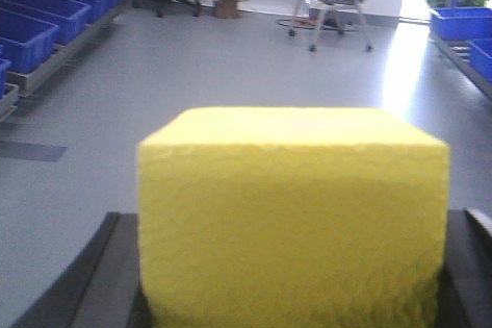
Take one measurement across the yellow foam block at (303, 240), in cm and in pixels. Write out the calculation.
True size ~ 5.1 cm
Endpoints: (139, 240), (444, 240)
Size in the image = 444 - 139 = 305 px
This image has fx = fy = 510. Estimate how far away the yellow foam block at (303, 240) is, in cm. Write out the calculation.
Distance = focal length * true size / size in the image = 510 * 5.1 / 305 = 8.5 cm
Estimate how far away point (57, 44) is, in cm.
275.8
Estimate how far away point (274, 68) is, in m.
3.570
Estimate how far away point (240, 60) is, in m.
3.638
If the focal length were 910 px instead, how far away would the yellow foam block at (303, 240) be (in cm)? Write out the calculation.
Distance = focal length * true size / size in the image = 910 * 5.1 / 305 = 15.2 cm
